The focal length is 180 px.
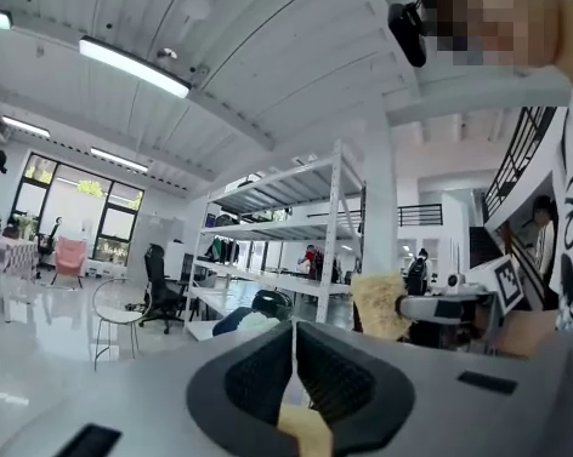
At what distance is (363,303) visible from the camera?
199 mm

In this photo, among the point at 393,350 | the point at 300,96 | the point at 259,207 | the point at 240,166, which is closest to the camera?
the point at 393,350

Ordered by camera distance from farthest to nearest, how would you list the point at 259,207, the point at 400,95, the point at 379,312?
1. the point at 259,207
2. the point at 400,95
3. the point at 379,312

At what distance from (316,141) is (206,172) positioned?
2.780 meters

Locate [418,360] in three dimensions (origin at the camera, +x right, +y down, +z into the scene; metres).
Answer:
(0.049, 0.049, 0.050)

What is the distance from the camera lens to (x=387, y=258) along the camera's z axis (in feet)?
3.931

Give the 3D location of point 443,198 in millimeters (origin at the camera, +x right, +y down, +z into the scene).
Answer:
(5575, -1107, 5279)

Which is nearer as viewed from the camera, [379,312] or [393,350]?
[393,350]

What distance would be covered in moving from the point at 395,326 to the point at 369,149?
1674 millimetres

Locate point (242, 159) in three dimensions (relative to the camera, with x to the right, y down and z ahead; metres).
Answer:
(-0.805, -1.258, 3.175)

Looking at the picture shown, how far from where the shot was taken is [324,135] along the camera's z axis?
1989mm

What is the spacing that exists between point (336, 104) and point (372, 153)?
846mm

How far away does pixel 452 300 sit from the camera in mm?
150

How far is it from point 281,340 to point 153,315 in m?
3.154

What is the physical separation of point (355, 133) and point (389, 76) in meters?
0.675

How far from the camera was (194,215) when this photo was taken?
203.79 inches

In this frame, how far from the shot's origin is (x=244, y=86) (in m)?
1.728

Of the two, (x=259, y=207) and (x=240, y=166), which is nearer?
(x=259, y=207)

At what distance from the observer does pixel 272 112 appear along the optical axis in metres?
2.077

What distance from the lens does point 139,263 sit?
393.2cm

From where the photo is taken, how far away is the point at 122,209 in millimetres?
3731

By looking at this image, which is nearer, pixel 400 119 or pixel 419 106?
pixel 419 106

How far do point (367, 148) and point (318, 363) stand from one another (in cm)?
179.1
